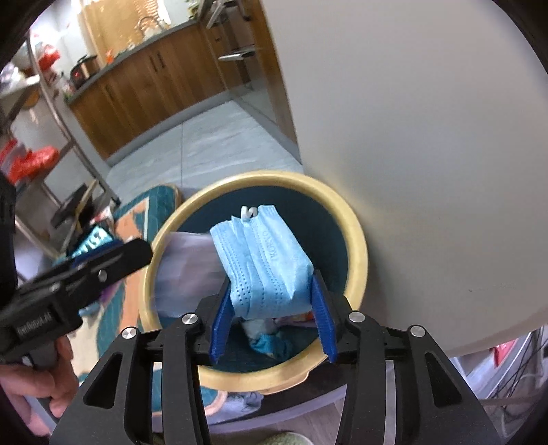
would the blue face mask at pixel (269, 271) be more than 20 millimetres across
yes

